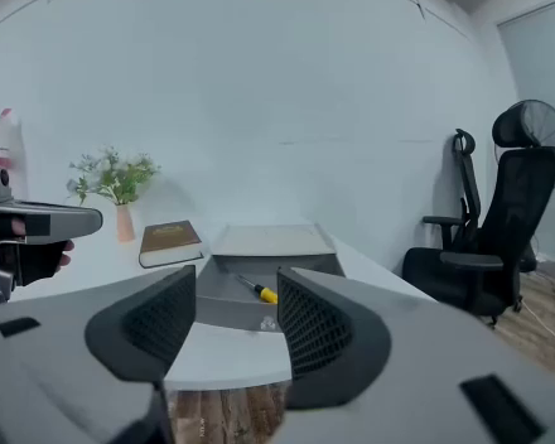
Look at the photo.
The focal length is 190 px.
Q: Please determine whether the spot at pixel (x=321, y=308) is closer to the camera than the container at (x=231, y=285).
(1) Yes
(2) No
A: 1
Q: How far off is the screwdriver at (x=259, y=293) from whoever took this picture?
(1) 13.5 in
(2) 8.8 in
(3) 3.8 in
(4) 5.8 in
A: 1
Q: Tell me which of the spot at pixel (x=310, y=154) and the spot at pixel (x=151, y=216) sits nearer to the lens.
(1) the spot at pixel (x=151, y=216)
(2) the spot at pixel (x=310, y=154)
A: 1
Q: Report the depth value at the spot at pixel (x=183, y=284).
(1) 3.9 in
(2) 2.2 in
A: 1
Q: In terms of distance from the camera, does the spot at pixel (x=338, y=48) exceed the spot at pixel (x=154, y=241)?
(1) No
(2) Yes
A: 2
